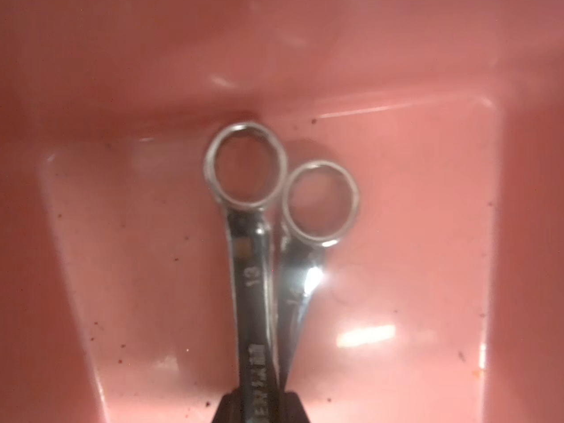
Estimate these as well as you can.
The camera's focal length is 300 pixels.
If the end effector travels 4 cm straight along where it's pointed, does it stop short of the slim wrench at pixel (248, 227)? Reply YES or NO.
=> NO
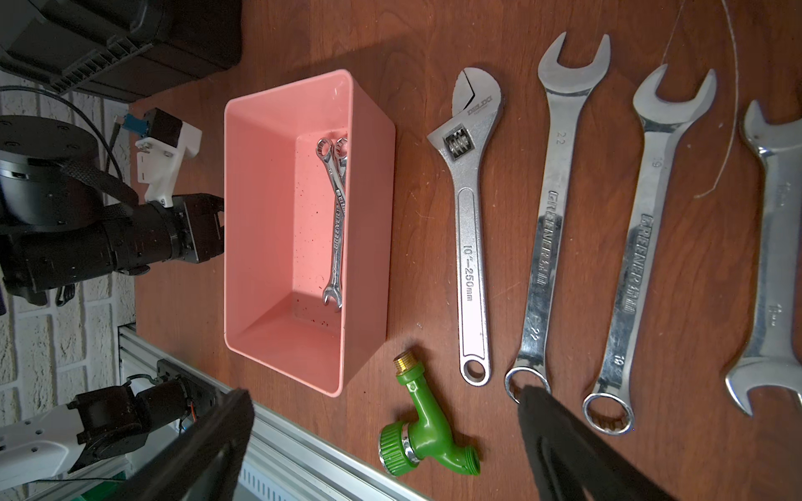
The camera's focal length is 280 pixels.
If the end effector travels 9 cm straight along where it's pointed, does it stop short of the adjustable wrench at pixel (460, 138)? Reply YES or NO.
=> YES
